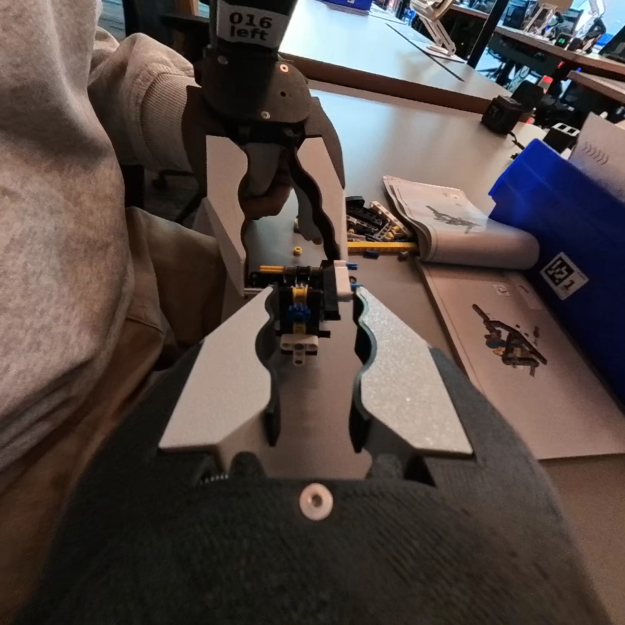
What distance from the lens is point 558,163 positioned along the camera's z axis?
0.888 ft

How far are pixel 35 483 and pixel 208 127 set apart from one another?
0.770ft

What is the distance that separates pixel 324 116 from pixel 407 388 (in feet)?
0.66

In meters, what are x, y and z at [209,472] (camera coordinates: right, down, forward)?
(-0.022, 0.035, 0.061)

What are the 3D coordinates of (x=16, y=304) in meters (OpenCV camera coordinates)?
(-0.151, -0.004, 0.144)

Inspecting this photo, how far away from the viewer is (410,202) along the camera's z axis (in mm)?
350

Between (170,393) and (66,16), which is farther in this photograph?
(66,16)

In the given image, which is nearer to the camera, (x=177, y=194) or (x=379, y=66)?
(x=379, y=66)

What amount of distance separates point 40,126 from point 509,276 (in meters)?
0.41

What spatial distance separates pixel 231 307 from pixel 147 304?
7.7cm

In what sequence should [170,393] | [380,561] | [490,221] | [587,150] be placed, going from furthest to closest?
1. [490,221]
2. [587,150]
3. [170,393]
4. [380,561]

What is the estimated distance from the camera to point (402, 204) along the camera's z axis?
33.6cm

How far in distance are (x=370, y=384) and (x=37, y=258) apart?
0.20m

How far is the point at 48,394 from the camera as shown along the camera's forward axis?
16.6 centimetres

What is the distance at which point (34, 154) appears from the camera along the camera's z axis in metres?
0.18

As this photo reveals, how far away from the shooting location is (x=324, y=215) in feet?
0.61

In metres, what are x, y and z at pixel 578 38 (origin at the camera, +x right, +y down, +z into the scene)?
(1.650, -1.699, 1.668)

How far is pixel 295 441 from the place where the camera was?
170 mm

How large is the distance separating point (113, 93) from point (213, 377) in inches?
12.57

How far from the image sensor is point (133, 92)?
244 millimetres

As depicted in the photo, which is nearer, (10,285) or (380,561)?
(380,561)

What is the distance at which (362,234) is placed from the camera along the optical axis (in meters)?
0.30

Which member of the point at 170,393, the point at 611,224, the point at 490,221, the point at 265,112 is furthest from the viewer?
the point at 490,221
